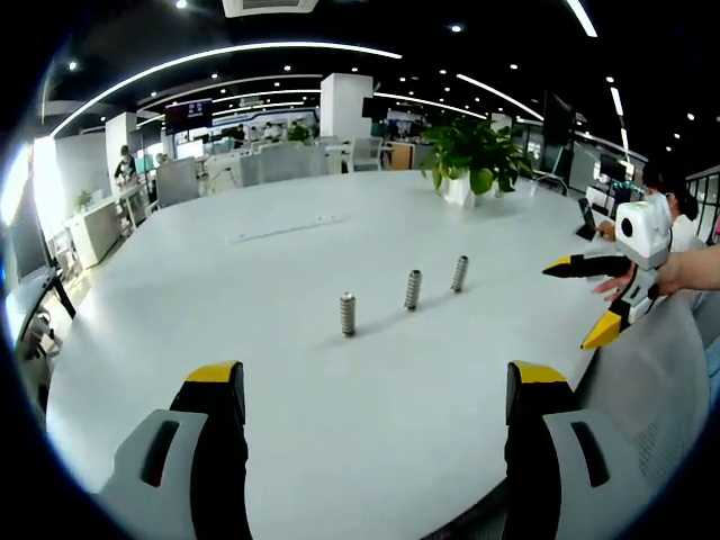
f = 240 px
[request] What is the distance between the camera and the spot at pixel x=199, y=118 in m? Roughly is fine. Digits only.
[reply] 1.8
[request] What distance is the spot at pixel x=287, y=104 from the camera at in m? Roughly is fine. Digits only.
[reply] 4.8
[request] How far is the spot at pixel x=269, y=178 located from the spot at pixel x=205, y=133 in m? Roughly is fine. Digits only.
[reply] 5.3
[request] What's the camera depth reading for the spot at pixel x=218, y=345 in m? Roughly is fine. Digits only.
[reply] 0.2
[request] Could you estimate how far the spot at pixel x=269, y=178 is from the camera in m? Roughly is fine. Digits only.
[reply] 1.0
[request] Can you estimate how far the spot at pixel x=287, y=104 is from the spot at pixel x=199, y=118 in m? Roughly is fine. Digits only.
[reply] 3.9
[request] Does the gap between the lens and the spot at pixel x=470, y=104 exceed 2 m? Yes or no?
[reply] Yes
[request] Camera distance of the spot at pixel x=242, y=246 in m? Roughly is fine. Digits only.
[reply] 0.5
